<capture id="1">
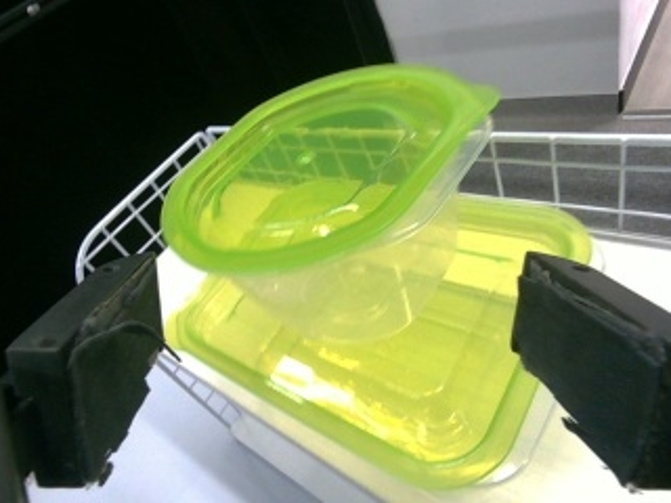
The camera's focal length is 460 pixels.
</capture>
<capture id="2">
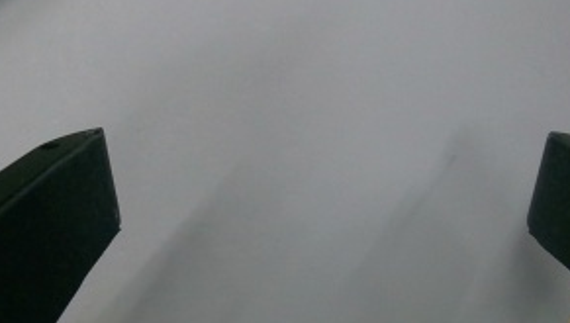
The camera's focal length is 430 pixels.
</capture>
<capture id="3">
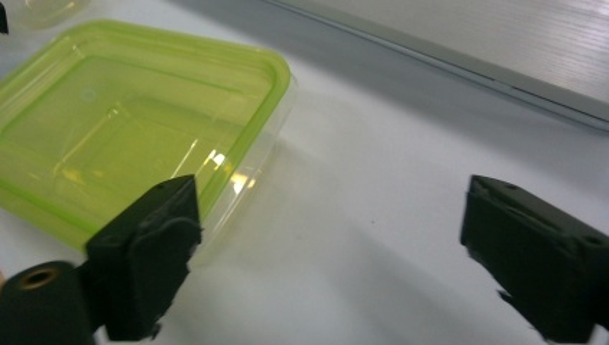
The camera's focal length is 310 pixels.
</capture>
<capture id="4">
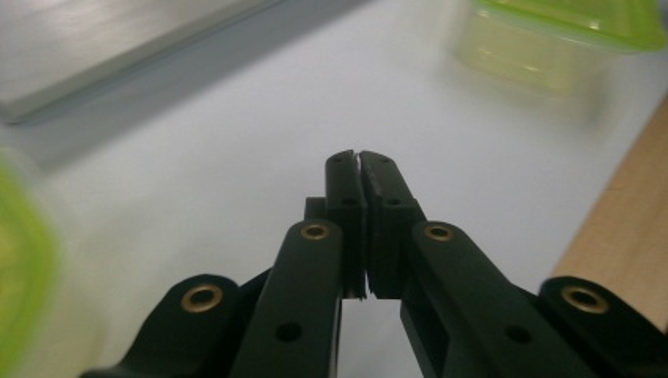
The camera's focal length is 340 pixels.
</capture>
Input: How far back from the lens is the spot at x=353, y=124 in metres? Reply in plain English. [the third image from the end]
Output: About 0.127 m.
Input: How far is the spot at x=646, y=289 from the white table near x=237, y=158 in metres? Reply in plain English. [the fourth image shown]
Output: I'd say 0.224 m.
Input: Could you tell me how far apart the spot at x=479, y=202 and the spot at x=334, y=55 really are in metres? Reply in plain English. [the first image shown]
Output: roughly 1.339 m
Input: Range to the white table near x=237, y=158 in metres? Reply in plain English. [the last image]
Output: Maybe 0.183 m.
